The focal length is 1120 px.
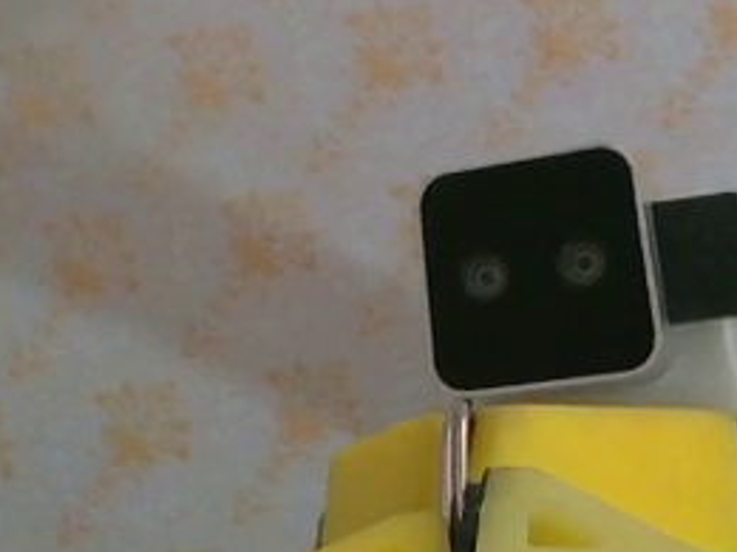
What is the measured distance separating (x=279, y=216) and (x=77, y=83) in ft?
0.421

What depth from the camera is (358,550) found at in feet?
0.287

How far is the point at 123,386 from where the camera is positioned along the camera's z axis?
2.046 feet

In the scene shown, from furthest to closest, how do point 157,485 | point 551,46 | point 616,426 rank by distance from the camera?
point 157,485 > point 551,46 > point 616,426

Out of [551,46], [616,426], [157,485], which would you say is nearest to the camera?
[616,426]

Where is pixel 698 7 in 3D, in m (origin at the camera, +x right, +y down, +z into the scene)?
(0.176, -0.143, 0.570)

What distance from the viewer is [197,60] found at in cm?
59.2

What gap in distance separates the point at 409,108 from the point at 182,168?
125 millimetres

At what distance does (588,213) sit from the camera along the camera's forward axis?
0.652 feet

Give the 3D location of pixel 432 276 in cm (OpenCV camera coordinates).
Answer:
(1.2, 0.0, 20.6)

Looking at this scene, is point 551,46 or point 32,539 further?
point 32,539

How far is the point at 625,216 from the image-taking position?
19.7cm

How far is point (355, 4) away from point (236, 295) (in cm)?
16.9

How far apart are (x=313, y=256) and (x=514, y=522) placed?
20.60 inches

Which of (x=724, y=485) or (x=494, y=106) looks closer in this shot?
(x=724, y=485)

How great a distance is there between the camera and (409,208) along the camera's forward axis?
59.9 cm

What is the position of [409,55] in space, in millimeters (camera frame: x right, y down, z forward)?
(22, -118, 585)

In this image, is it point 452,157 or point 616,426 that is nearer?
point 616,426

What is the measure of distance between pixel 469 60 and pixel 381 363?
17.0 cm

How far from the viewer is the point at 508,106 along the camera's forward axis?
23.09 inches

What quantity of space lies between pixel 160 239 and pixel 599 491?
516 millimetres

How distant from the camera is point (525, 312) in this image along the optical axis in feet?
0.654

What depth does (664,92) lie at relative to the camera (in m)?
0.580
